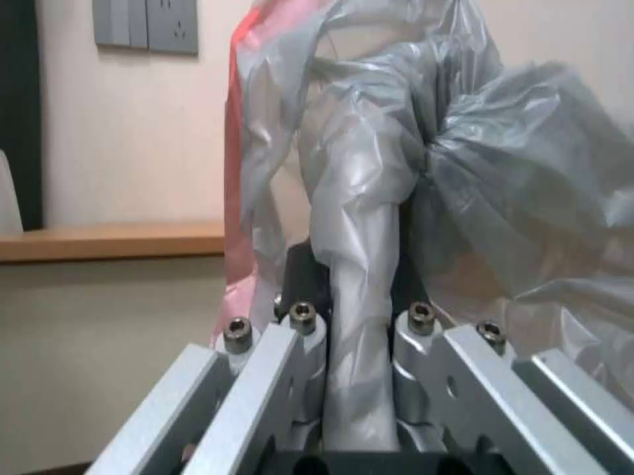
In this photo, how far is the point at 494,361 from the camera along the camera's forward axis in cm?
7.5

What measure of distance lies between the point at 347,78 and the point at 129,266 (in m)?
0.241

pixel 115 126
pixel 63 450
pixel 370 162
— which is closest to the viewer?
pixel 370 162

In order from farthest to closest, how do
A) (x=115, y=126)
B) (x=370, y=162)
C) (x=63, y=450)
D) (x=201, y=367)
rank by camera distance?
(x=115, y=126) > (x=63, y=450) > (x=370, y=162) > (x=201, y=367)

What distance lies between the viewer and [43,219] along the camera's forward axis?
546mm

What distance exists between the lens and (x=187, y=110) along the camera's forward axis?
60.0 centimetres

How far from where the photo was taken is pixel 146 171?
58.5cm

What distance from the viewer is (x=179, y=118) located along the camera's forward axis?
1.958 feet

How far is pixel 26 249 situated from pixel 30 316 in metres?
0.045

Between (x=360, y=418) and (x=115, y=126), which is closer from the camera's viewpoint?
(x=360, y=418)

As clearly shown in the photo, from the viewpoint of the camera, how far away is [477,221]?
141 millimetres

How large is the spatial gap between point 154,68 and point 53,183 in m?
0.229

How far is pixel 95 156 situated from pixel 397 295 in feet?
2.070

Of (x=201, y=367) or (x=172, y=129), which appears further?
(x=172, y=129)

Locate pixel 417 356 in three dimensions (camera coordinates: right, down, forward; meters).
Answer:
(0.029, 0.026, 0.093)

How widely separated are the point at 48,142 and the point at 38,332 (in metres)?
0.403

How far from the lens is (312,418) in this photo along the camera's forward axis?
0.097m

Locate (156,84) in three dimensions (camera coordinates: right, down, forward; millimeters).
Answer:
(-296, -208, 586)

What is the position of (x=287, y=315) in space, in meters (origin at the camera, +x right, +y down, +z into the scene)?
(-0.009, 0.019, 0.100)

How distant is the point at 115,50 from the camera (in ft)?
1.862

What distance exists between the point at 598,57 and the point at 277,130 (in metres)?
1.046

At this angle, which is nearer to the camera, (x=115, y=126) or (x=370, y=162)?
(x=370, y=162)

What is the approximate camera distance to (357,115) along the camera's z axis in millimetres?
119
